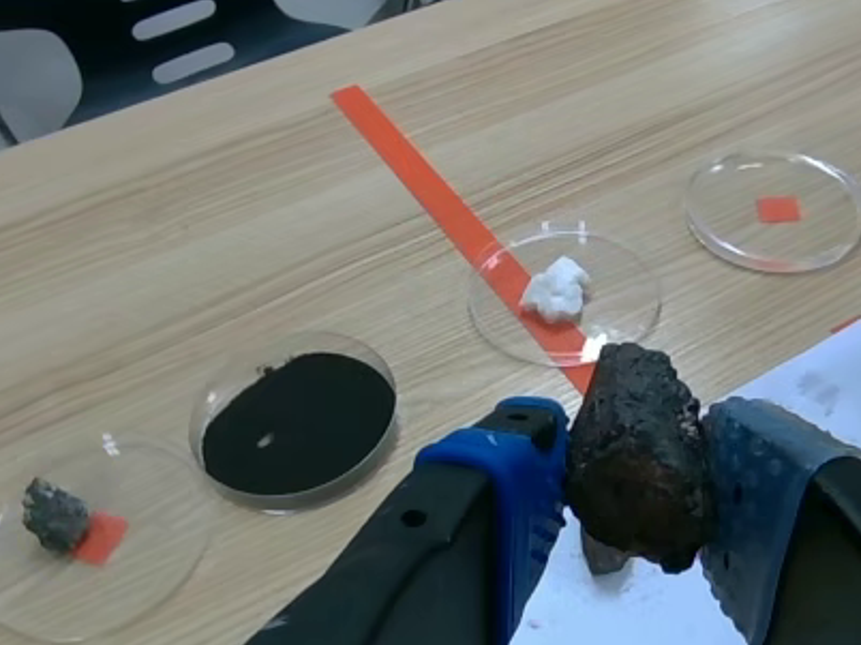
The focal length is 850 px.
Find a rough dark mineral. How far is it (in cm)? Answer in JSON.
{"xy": [639, 487], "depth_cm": 13.1}
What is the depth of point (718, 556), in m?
0.134
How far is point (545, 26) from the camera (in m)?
0.556
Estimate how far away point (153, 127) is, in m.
0.502
